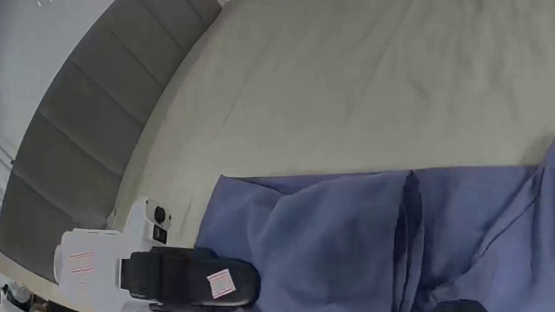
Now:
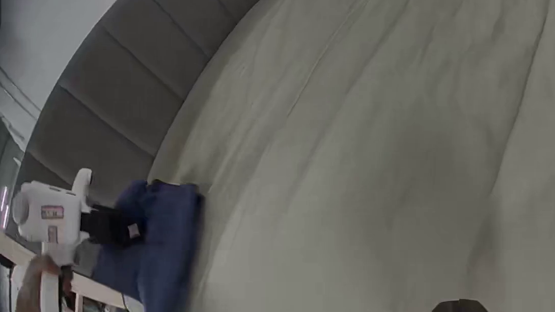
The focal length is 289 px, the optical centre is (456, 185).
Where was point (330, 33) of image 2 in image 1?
[256, 53]
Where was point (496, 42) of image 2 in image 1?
[365, 40]
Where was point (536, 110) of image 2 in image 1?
[382, 80]
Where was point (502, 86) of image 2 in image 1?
[363, 69]
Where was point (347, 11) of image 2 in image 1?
[270, 33]
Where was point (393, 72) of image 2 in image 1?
[295, 74]
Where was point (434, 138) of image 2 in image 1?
[315, 112]
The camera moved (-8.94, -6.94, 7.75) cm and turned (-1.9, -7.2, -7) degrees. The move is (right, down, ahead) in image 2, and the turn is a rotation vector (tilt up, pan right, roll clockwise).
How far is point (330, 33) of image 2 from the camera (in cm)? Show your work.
Same point in image 1: (256, 53)
Lens distortion: too large to triangulate
Depth ≈ 35.1 cm
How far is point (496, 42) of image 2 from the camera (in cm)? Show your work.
Same point in image 1: (365, 40)
Lens distortion: too large to triangulate
Depth ≈ 25.5 cm
